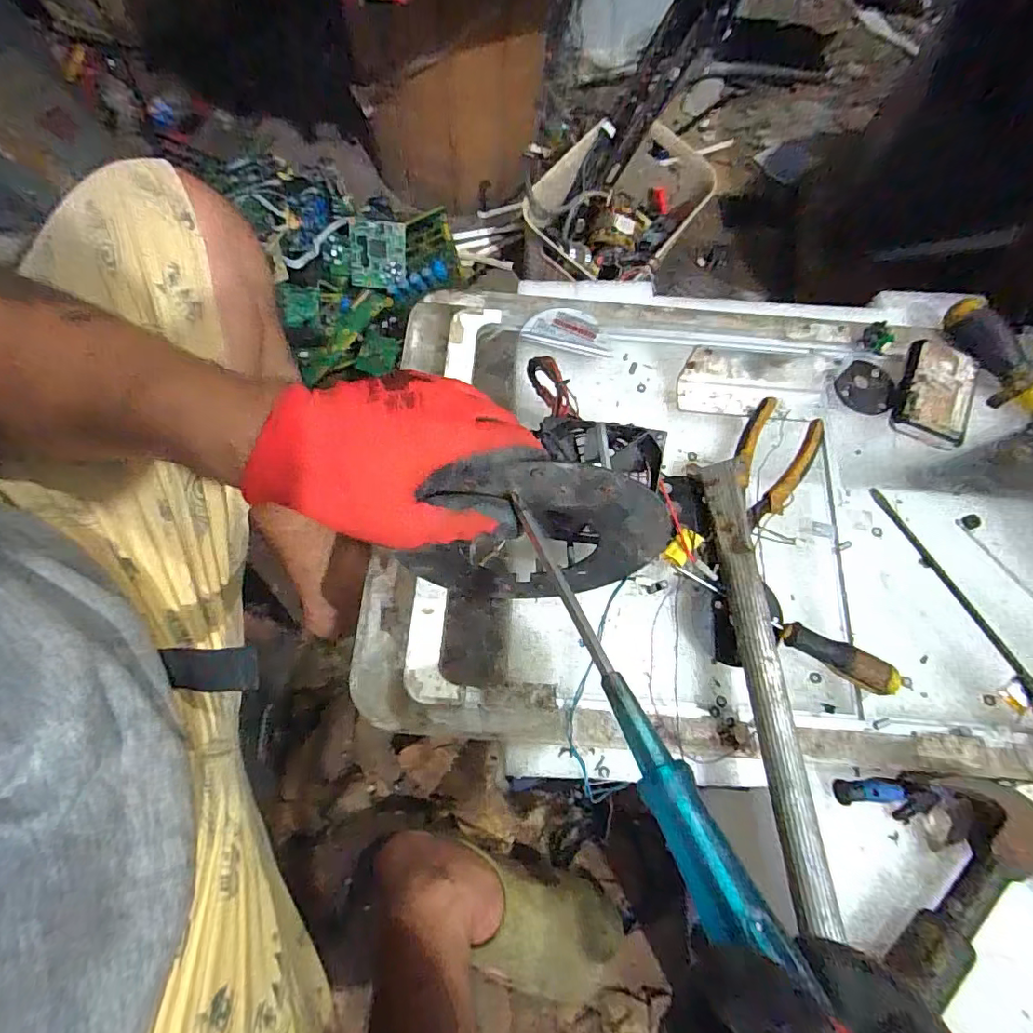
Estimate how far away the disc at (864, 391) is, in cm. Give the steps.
Endpoints: (833, 387), (895, 387)
Physical size ≈ 5.8 cm
Size in pixels = 895 - 833 = 62 px
Focal length ≈ 520 px
Depth = focal length × physical size / size in pixels = 520 × 5.8 / 62 = 48.6 cm
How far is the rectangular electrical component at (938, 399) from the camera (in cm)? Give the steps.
Endpoints: (943, 340), (917, 439)
Physical size ≈ 9.2 cm
Size in pixels = √((943 - 917)² + (439 - 340)²) = 102 px
Depth = focal length × physical size / size in pixels = 520 × 9.2 / 102 = 46.9 cm
